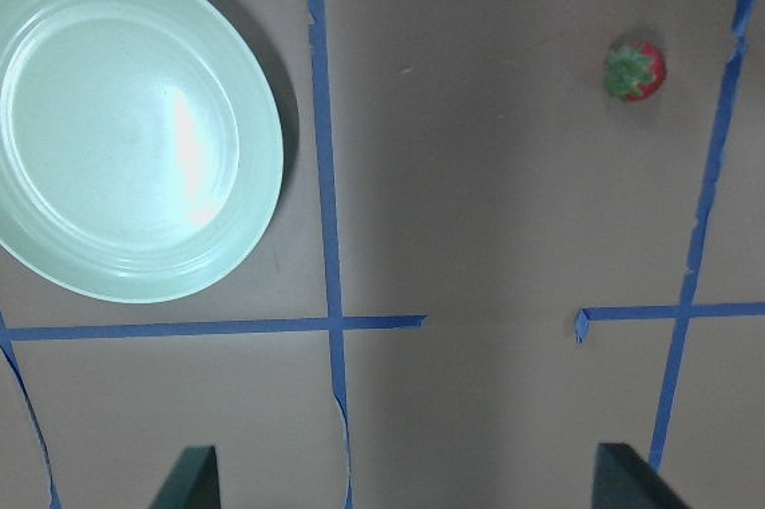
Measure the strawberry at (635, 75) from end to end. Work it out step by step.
True size ≈ 3.0 cm
Opposite edges: (635, 43), (635, 100)
Apparent size = 100 - 43 = 57 px
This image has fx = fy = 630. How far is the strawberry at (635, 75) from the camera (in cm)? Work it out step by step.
Depth = focal length · true size / apparent size = 630 · 3.0 / 57 = 33.2 cm
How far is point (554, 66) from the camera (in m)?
0.361
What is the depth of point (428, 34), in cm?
35.5
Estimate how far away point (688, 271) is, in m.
0.413
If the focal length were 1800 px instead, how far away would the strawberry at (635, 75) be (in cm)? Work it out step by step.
Depth = focal length · true size / apparent size = 1800 · 3.0 / 57 = 94.7 cm
